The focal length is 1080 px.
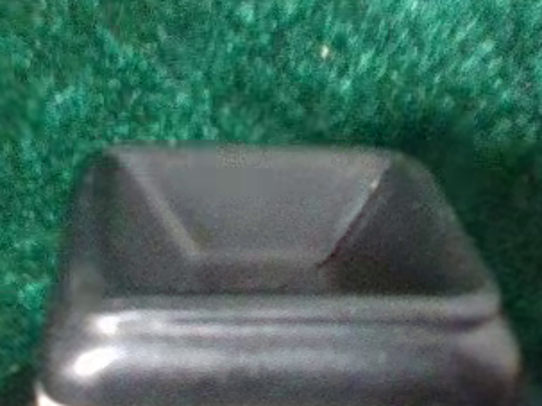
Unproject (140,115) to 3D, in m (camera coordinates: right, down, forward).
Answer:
(-0.020, -0.013, 0.164)

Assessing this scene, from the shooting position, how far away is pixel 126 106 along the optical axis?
0.538 ft

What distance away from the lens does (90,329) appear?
0.284 feet

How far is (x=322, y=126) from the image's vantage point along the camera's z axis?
169mm

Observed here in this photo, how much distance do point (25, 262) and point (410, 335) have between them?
0.274ft

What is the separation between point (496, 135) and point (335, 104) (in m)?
0.03

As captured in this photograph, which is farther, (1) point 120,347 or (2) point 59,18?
(2) point 59,18

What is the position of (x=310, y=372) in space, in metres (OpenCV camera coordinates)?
(0.003, 0.014, 0.088)

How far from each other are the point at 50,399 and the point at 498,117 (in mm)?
105

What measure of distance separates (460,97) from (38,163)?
2.62 inches

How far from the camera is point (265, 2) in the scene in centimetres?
17.0

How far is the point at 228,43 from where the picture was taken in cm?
16.8

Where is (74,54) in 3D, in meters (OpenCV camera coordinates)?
(-0.030, -0.023, 0.164)

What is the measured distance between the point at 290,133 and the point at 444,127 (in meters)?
0.02

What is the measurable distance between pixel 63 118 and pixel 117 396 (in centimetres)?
8.3

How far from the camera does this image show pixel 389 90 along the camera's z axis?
17.1cm

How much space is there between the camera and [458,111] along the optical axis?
0.17 m

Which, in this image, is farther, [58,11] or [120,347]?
[58,11]

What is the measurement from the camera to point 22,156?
16.0 centimetres

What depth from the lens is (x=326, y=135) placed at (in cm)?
16.8
